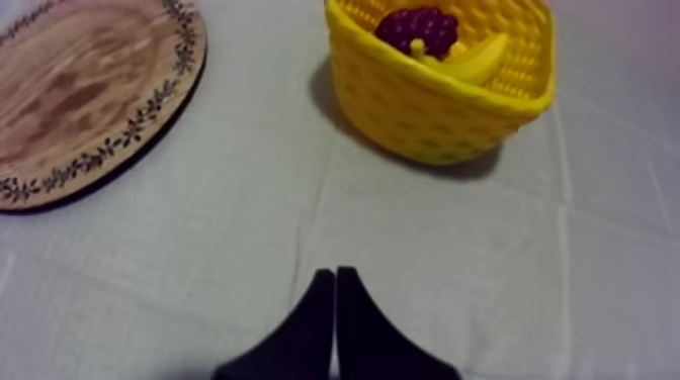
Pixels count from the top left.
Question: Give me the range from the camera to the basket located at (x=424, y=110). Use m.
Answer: 0.254 meters.

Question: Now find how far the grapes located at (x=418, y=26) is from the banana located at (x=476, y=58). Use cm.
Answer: 7.1 centimeters.

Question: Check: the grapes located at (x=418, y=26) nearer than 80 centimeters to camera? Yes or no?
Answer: Yes.

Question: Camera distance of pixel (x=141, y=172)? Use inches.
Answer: 10.6 inches.

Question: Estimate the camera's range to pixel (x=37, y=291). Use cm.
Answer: 20.7 centimeters.

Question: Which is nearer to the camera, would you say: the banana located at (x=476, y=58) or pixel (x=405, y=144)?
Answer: Pixel (x=405, y=144).

